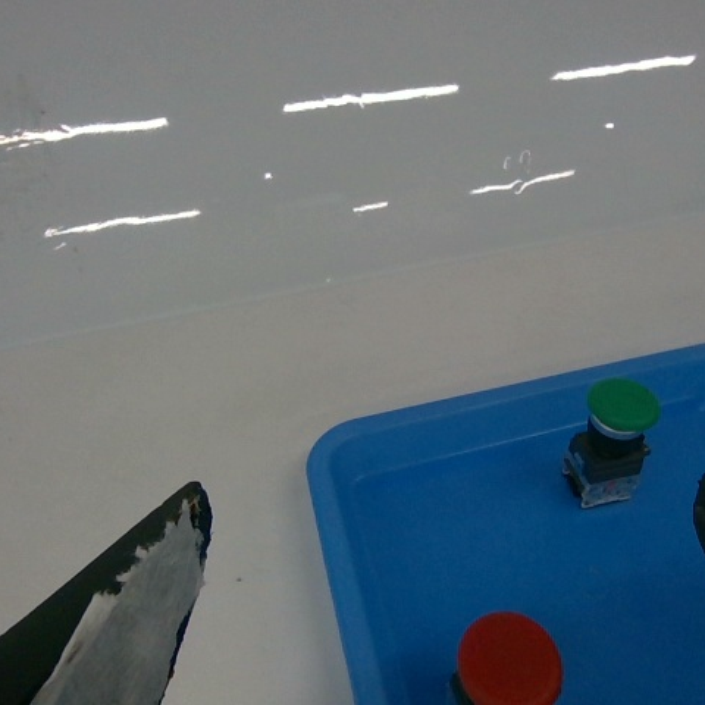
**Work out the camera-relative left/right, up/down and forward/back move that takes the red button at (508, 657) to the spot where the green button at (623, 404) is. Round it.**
8 centimetres to the right, 8 centimetres up, 10 centimetres forward

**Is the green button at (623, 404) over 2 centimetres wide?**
yes

